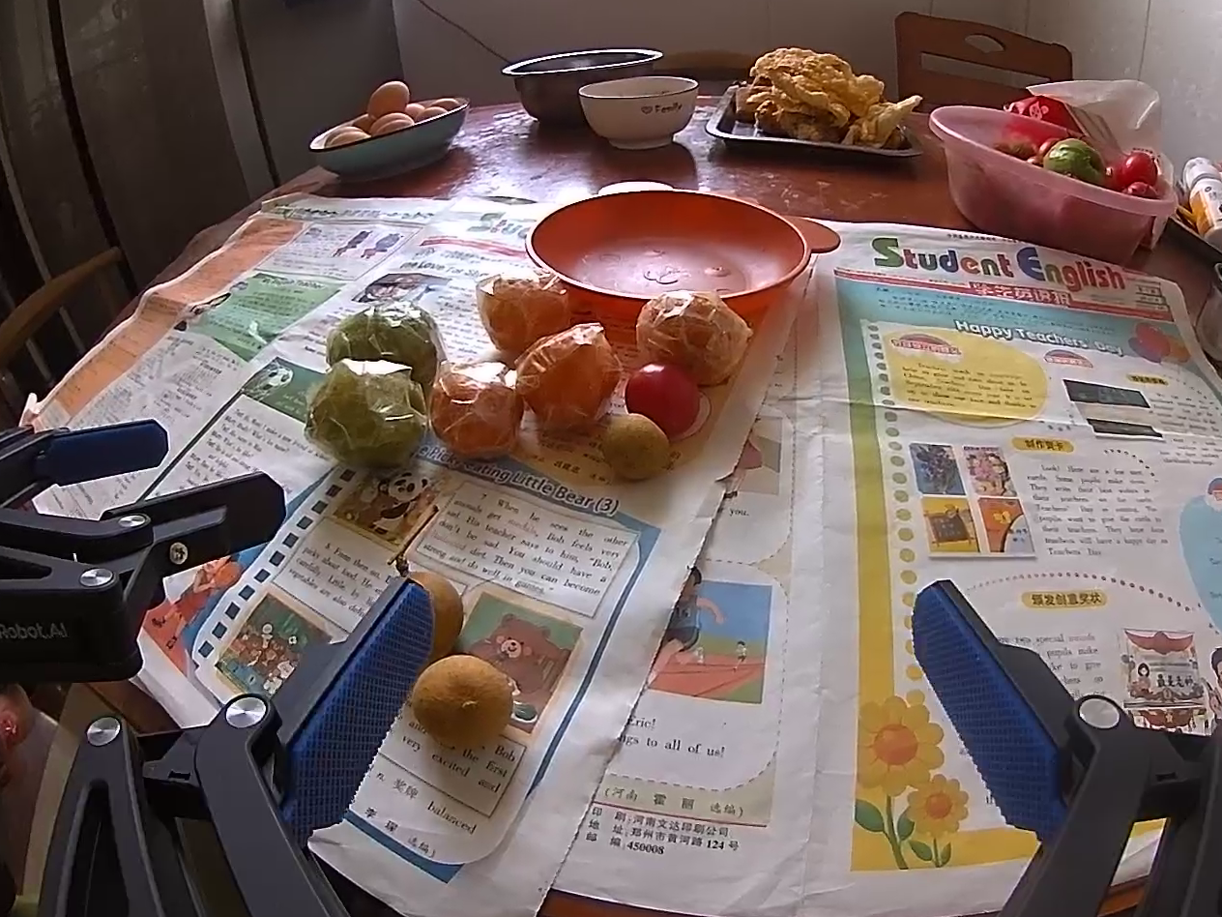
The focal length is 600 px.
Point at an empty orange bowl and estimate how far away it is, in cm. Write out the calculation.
Pixel: (671, 260)
Endpoints: (536, 264), (811, 251)
Apparent size = √((811 − 536)² + (264 − 251)²) = 275 px
True size ≈ 14.8 cm
Depth = focal length × true size / apparent size = 600 × 14.8 / 275 = 32.3 cm
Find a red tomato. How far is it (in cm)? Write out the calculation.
Pixel: (663, 396)
Endpoints: (630, 374), (698, 420)
Apparent size = √((698 − 630)² + (420 − 374)²) = 82 px
True size ≈ 3.1 cm
Depth = focal length × true size / apparent size = 600 × 3.1 / 82 = 22.7 cm
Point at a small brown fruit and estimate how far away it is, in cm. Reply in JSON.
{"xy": [463, 700], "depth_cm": 13.5}
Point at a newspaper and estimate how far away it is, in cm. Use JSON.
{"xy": [1019, 463], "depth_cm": 21.4}
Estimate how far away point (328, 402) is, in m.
0.200
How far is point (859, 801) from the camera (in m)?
0.129
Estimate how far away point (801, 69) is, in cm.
49.4
